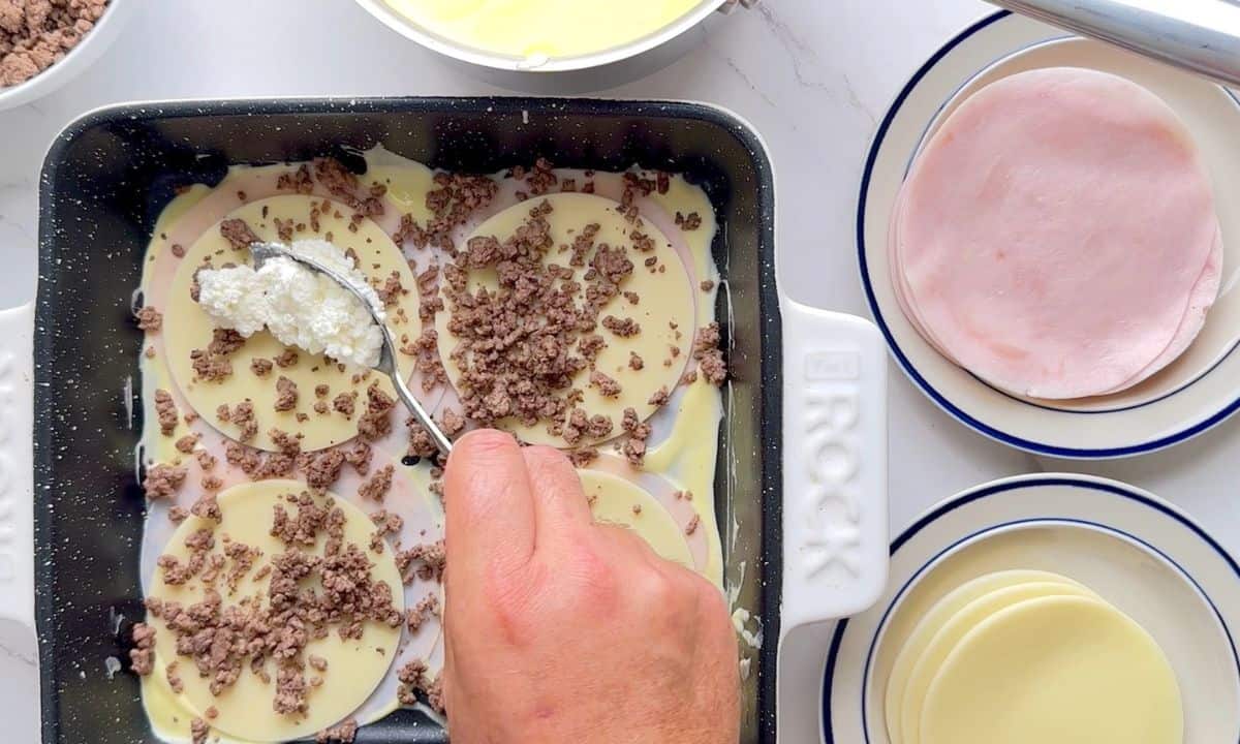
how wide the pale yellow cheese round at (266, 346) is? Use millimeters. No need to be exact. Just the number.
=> 88
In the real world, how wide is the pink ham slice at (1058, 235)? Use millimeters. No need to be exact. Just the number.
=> 108
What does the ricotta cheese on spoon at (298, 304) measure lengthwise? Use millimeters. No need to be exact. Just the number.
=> 64
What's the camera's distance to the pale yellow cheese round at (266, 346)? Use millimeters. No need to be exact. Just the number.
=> 530
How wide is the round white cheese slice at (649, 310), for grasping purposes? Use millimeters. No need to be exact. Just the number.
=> 88
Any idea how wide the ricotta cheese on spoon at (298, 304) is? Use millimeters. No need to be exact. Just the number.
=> 36
